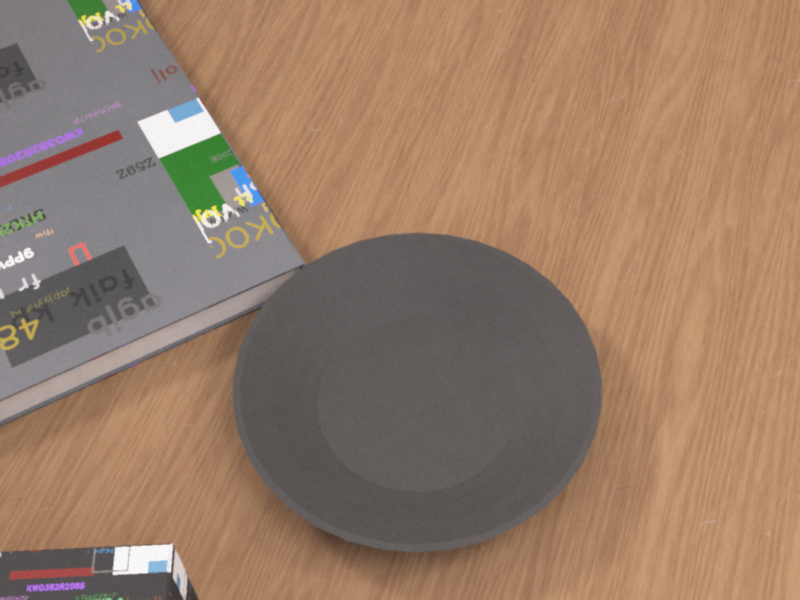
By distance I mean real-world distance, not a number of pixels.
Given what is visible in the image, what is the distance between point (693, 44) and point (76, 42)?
1.039 feet

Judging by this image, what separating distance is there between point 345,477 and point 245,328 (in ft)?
0.291

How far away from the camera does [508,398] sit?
0.476 m

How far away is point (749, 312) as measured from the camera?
50.3cm

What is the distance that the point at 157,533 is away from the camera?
1.476ft

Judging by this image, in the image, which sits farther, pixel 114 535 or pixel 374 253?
pixel 374 253

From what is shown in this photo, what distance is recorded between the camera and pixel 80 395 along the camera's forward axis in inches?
19.15

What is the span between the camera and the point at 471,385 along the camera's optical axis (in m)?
0.480

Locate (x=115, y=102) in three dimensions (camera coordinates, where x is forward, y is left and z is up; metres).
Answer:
(0.559, 0.138, 0.096)

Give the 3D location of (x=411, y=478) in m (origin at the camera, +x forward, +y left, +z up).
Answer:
(0.457, -0.005, -0.071)

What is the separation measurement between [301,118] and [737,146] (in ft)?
0.701

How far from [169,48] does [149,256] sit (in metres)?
0.152

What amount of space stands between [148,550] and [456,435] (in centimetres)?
14.7

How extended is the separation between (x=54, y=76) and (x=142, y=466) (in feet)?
0.711

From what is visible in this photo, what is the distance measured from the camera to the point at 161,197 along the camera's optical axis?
1.721 ft

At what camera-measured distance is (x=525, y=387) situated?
477mm

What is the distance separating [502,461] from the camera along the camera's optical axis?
45.8cm

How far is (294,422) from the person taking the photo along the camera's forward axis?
46.6cm

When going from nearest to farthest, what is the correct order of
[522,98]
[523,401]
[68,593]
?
[68,593] < [523,401] < [522,98]

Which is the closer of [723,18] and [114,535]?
[114,535]

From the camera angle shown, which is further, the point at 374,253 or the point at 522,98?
the point at 522,98

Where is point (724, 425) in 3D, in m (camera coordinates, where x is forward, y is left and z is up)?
(0.472, -0.133, -0.051)

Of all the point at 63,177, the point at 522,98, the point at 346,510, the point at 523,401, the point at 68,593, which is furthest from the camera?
the point at 522,98
